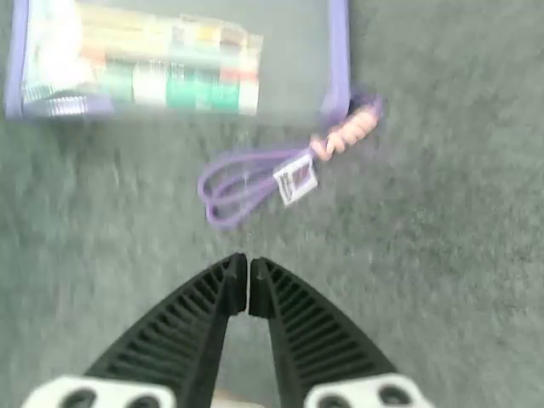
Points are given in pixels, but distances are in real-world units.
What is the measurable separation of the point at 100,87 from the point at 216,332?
222mm

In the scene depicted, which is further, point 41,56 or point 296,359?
point 41,56

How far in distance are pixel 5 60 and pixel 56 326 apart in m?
0.182

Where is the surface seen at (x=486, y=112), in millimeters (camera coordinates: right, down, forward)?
(159, -67, 281)

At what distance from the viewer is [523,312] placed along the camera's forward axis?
27.6 cm

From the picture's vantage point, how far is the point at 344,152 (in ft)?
0.901

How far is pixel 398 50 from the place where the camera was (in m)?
0.279

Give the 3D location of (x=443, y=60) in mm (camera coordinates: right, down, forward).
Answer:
(127, -106, 281)

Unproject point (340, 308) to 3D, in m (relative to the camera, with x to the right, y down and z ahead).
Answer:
(0.048, 0.074, 0.269)

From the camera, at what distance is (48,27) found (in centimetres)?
26.3

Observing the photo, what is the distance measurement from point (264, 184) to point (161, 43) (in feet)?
0.390

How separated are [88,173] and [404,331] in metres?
0.245

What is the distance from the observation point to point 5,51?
0.263 metres

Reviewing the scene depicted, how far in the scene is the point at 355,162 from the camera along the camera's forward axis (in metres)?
0.275

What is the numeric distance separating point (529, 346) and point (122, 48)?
1.172 ft

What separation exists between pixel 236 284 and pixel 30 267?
0.209 meters

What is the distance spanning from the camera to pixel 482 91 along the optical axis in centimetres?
28.2

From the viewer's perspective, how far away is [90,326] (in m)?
0.258

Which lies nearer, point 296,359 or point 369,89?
point 296,359

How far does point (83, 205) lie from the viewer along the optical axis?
26.2 centimetres
